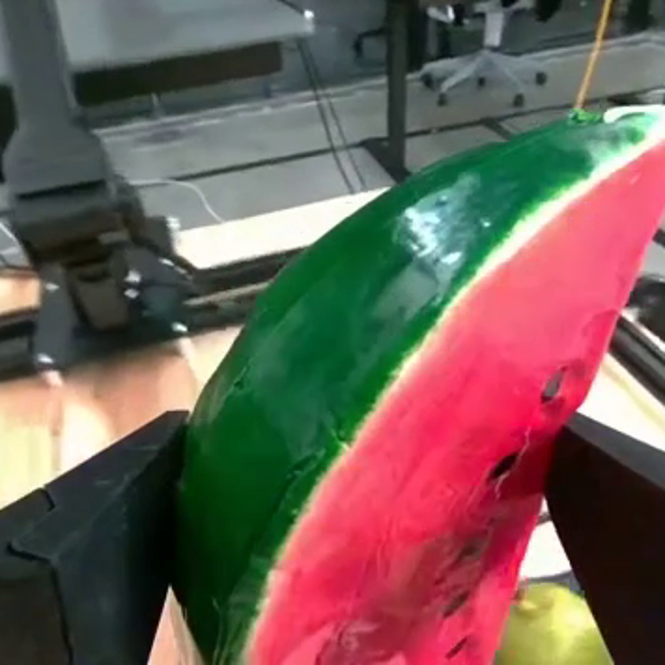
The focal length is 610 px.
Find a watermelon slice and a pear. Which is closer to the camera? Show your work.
Watermelon slice: pixel (395, 393), depth ≈ 6.7 cm
Pear: pixel (551, 630), depth ≈ 18.0 cm
Compare the depths: 6.7 < 18.0
Answer: watermelon slice
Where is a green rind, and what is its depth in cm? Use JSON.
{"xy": [348, 309], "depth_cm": 7.2}
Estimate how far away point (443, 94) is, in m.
3.339
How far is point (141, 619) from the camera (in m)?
0.083
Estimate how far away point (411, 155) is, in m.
2.880
